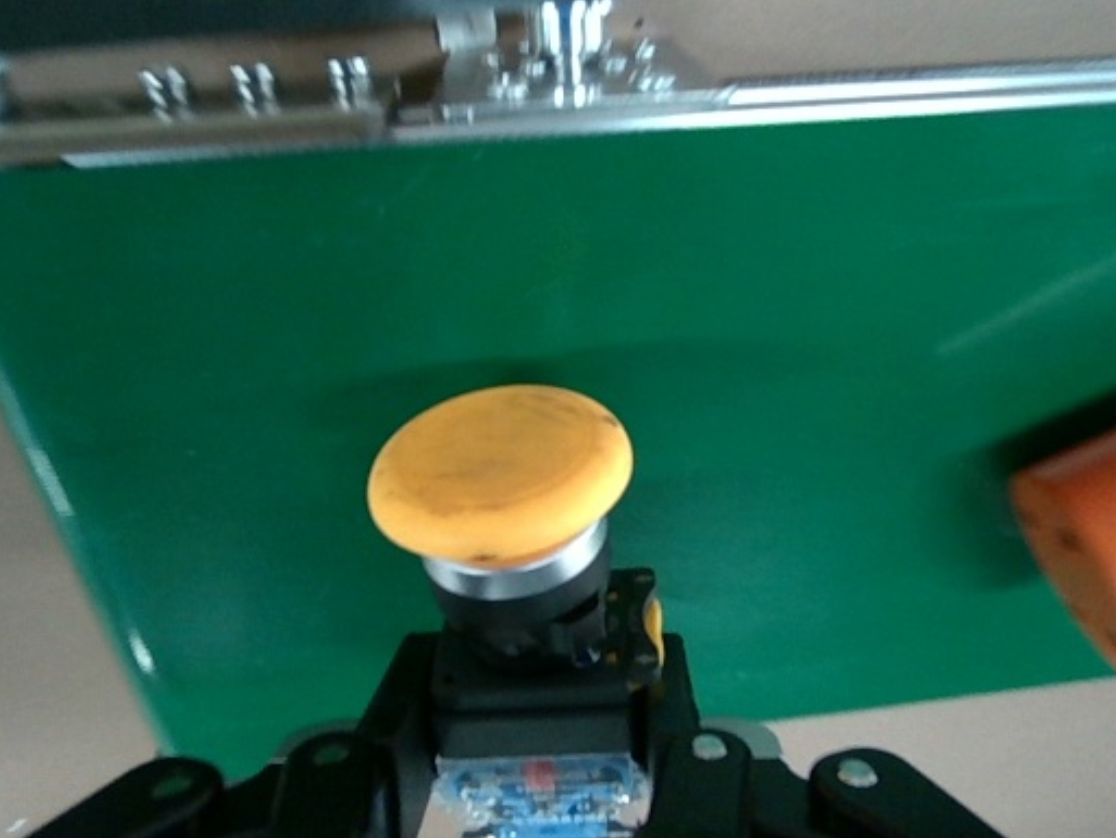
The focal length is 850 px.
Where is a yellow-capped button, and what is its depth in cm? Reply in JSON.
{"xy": [510, 471], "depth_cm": 12.5}
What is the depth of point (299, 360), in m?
0.149
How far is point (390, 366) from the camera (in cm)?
15.1
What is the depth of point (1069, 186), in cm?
14.7
